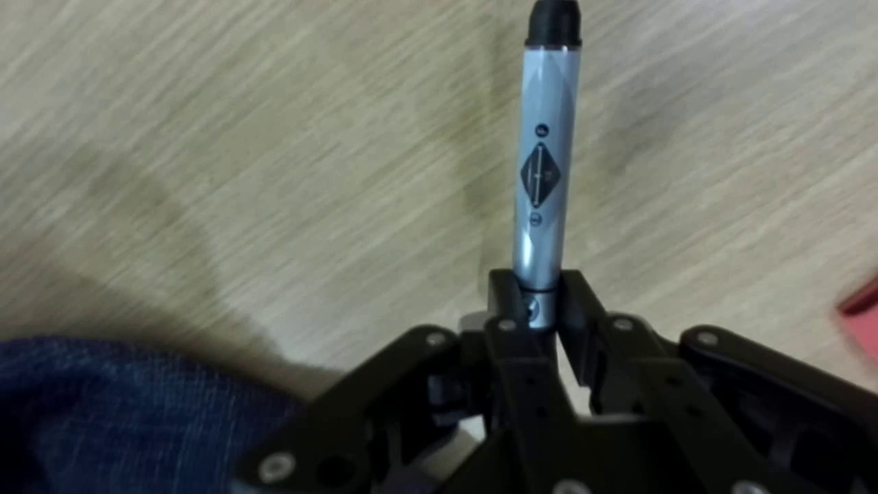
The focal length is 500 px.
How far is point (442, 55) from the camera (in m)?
0.18
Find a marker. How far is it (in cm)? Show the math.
Position in the image: (544, 103)
Opposite edges: (517, 162), (570, 166)
Apparent size = √((570 - 517)² + (166 - 162)²) = 53 px
True size ≈ 1.5 cm
Depth = focal length · true size / apparent size = 500 · 1.5 / 53 = 14.2 cm
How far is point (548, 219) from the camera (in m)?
0.15
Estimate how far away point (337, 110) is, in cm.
18.7
